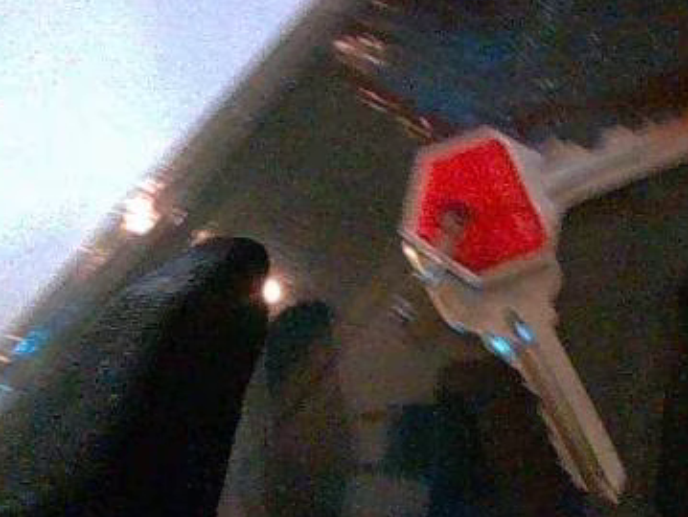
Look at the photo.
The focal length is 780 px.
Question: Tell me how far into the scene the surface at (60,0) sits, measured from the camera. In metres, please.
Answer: 0.138 m

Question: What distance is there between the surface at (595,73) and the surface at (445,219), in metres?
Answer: 0.037 m

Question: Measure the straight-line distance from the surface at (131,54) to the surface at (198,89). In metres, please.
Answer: 0.014 m

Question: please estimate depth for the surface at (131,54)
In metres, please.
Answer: 0.133 m

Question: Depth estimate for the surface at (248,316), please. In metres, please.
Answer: 0.109 m

